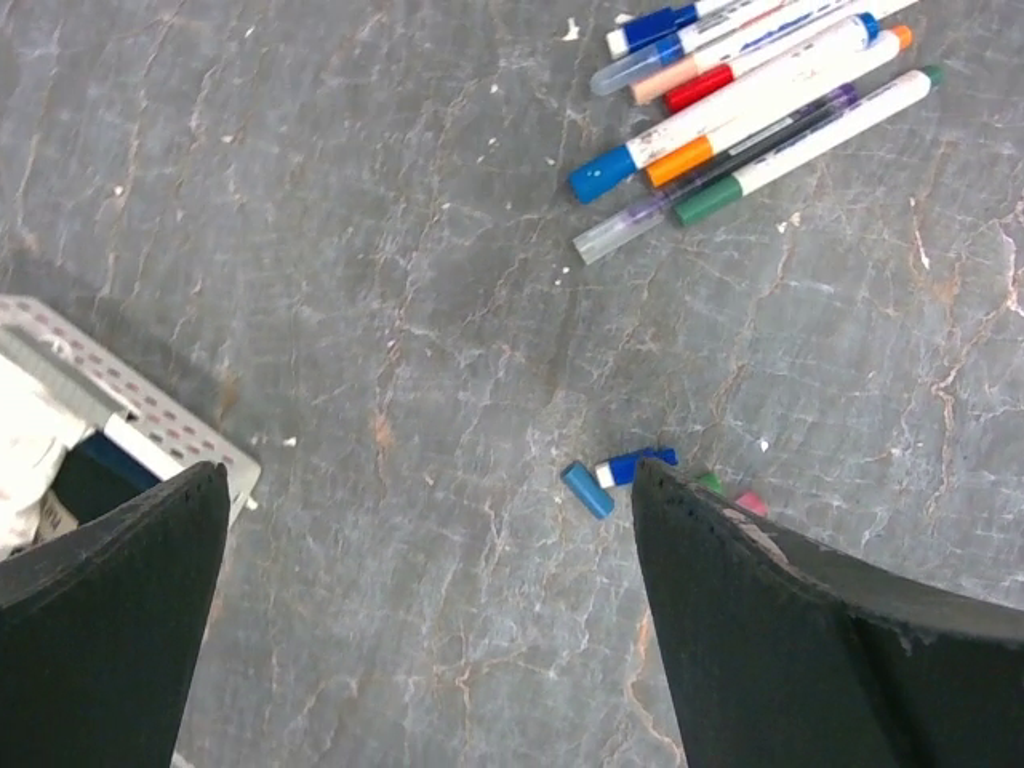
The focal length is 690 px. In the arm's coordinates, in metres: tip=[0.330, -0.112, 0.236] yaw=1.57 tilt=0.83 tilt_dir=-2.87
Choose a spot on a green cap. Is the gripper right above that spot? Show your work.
Green cap: at (720, 196)
Going straight down, the gripper lands at: (552, 381)
Offset right in the image ≈ 0.079 m
Offset up in the image ≈ 0.091 m
Image right, in the arm's axes = (cos(yaw), sin(yaw)) = (cos(1.57), sin(1.57)) = (0.001, 1.000)
Image up, in the arm's axes = (-sin(yaw), cos(yaw)) = (-1.000, 0.001)
Move = offset right × image right + offset up × image up = 0.079 × (0.001, 1.000) + 0.091 × (-1.000, 0.001) = (-0.091, 0.079) m
New position = tip + move = (0.330, -0.112) + (-0.091, 0.079) = (0.239, -0.033) m
Length of the move = √((-0.091)² + 0.079²) = 0.121 m
Lined up (within 0.02 m)? 0.121 ≥ 0.02, so no
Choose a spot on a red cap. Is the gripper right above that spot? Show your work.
Red cap: at (716, 79)
Going straight down, the gripper lands at: (552, 381)
Offset right in the image ≈ 0.076 m
Offset up in the image ≈ 0.145 m
Image right, in the arm's axes = (cos(yaw), sin(yaw)) = (cos(1.57), sin(1.57)) = (0.001, 1.000)
Image up, in the arm's axes = (-sin(yaw), cos(yaw)) = (-1.000, 0.001)
Move = offset right × image right + offset up × image up = 0.076 × (0.001, 1.000) + 0.145 × (-1.000, 0.001) = (-0.145, 0.076) m
New position = tip + move = (0.330, -0.112) + (-0.145, 0.076) = (0.185, -0.036) m
Length of the move = √((-0.145)² + 0.076²) = 0.164 m
Lined up (within 0.02 m)? 0.164 ≥ 0.02, so no
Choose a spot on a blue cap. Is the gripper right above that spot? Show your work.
Blue cap: at (588, 492)
Going straight down, the gripper lands at: (552, 381)
Offset right in the image ≈ 0.019 m
Offset up in the image ≈ -0.056 m
Image right, in the arm's axes = (cos(yaw), sin(yaw)) = (cos(1.57), sin(1.57)) = (0.001, 1.000)
Image up, in the arm's axes = (-sin(yaw), cos(yaw)) = (-1.000, 0.001)
Move = offset right × image right + offset up × image up = 0.019 × (0.001, 1.000) + (-0.056) × (-1.000, 0.001) = (0.056, 0.019) m
New position = tip + move = (0.330, -0.112) + (0.056, 0.019) = (0.386, -0.093) m
Length of the move = √(0.056² + 0.019²) = 0.059 m
Lined up (within 0.02 m)? 0.059 ≥ 0.02, so no
